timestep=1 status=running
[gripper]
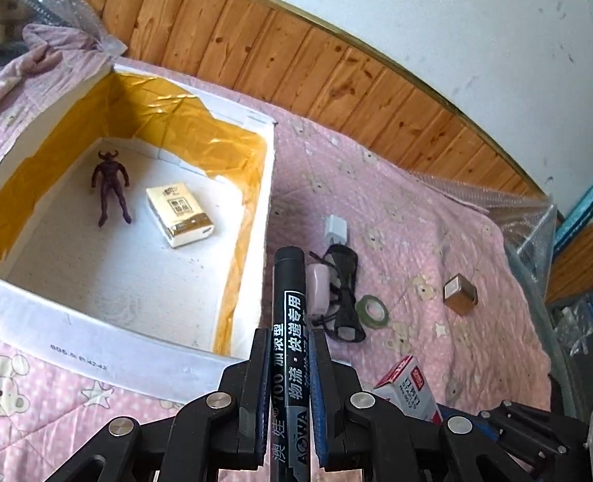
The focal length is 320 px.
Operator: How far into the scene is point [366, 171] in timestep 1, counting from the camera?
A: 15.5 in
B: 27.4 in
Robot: B
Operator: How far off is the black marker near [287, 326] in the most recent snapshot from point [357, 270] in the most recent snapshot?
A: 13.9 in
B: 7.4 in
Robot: A
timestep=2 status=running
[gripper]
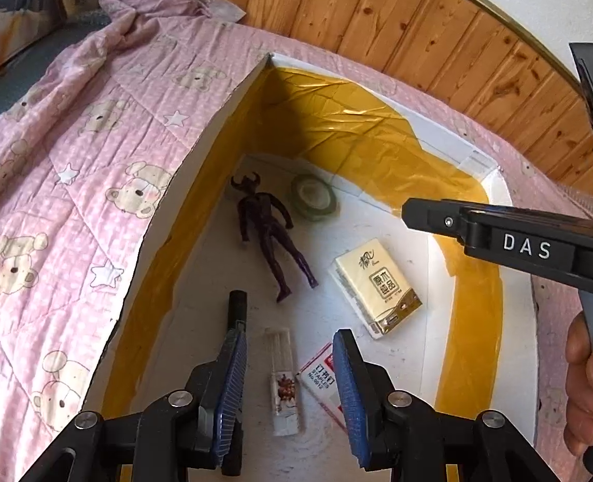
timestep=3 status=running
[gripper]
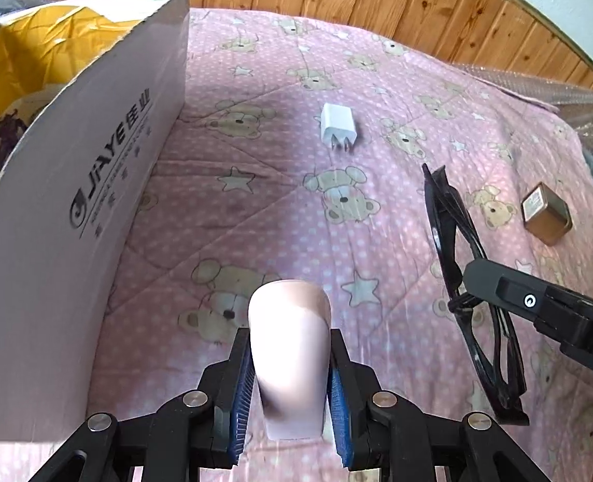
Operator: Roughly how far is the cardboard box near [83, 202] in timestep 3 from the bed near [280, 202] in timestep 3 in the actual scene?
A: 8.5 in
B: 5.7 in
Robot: B
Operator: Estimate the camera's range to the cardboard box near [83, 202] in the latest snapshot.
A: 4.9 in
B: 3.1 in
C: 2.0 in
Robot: A
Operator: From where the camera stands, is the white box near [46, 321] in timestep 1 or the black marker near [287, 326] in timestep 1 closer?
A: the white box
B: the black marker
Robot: B
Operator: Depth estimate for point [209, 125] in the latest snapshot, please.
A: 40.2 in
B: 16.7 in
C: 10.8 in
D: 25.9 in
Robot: C
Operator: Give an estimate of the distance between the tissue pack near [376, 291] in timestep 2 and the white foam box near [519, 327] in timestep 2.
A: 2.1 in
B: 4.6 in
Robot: B
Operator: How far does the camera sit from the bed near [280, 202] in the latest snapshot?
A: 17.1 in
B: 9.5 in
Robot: B
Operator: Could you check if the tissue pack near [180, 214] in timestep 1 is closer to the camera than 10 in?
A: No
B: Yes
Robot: A
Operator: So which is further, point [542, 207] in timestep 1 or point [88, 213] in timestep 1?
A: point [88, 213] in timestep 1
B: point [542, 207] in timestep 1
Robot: B
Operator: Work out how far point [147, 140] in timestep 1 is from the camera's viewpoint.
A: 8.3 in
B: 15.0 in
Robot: B
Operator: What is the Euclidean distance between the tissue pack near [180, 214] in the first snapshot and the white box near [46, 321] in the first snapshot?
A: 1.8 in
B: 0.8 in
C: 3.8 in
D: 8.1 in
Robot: D
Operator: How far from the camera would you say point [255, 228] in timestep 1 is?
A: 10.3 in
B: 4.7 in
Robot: A
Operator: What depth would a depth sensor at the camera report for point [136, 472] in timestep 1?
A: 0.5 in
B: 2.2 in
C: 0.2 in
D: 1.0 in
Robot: B
